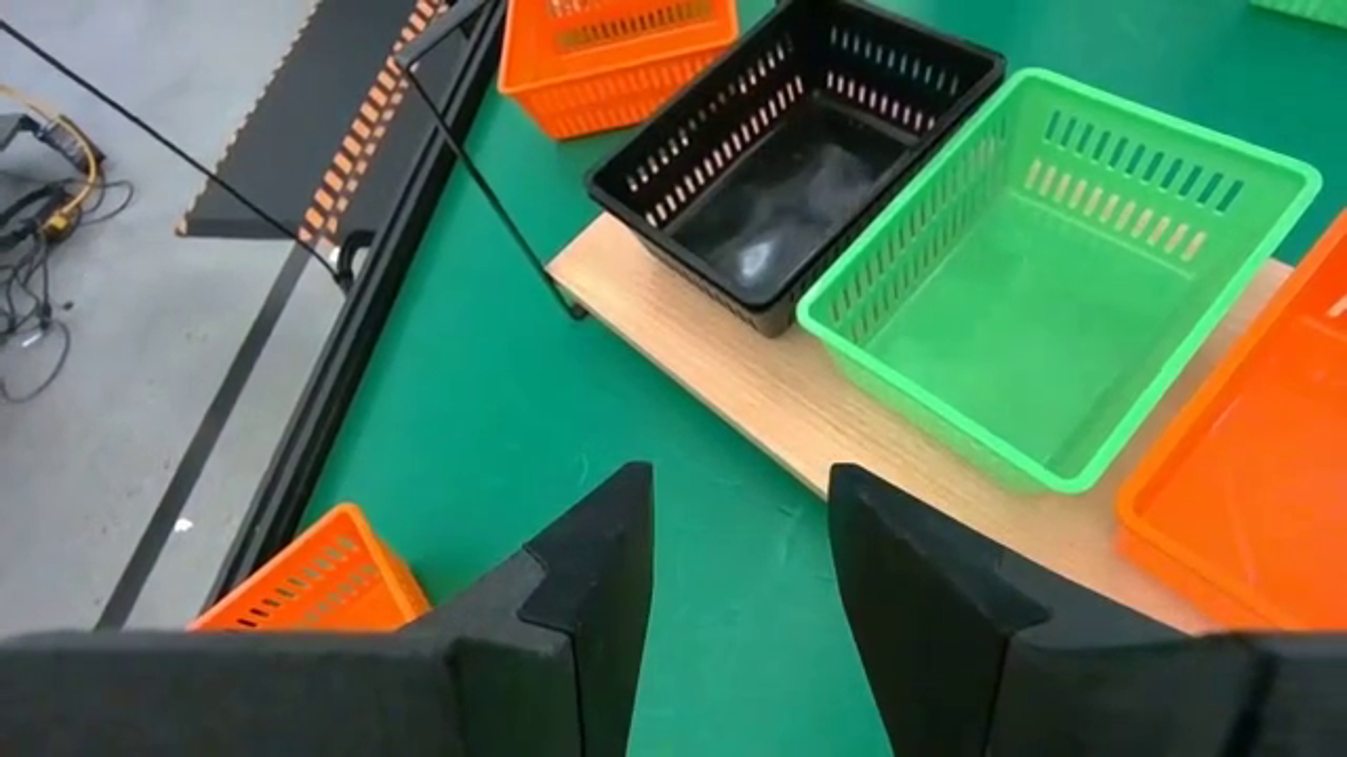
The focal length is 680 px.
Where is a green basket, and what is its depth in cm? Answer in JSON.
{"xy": [1026, 295], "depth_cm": 30.2}
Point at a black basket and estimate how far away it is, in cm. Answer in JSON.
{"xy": [779, 154], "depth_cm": 36.7}
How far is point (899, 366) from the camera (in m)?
0.300
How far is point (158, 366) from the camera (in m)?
1.847
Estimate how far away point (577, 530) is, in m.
0.081
